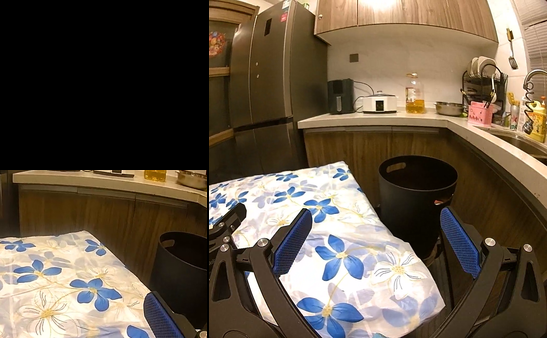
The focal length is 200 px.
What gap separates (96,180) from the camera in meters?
0.900

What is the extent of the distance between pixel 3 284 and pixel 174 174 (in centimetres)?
146.2

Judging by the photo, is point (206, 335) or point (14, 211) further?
point (14, 211)

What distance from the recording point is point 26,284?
353mm

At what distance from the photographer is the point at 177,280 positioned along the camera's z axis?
40.4 cm

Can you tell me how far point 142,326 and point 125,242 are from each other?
0.771 metres

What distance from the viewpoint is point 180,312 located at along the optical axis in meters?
0.421

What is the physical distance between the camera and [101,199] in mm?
956

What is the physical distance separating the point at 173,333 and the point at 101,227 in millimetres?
956

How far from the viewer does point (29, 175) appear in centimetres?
88.1

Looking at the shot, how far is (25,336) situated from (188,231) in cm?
99.9

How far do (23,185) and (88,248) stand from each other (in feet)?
1.999

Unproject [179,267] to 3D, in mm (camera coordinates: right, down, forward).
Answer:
(162, 29, 393)

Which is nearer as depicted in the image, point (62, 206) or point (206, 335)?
point (206, 335)

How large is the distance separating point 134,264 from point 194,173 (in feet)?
2.483

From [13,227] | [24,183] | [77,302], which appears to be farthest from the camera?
[13,227]

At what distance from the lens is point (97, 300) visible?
1.165 ft

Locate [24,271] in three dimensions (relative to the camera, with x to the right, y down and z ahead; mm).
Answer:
(-166, 38, 394)

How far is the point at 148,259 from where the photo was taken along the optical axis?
1107 millimetres

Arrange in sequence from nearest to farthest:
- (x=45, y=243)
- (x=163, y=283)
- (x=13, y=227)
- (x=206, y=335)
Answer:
1. (x=206, y=335)
2. (x=163, y=283)
3. (x=45, y=243)
4. (x=13, y=227)

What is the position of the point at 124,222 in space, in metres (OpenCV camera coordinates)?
(0.108, -0.161, 1.007)

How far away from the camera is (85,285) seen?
39.4 centimetres

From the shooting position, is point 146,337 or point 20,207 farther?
point 20,207
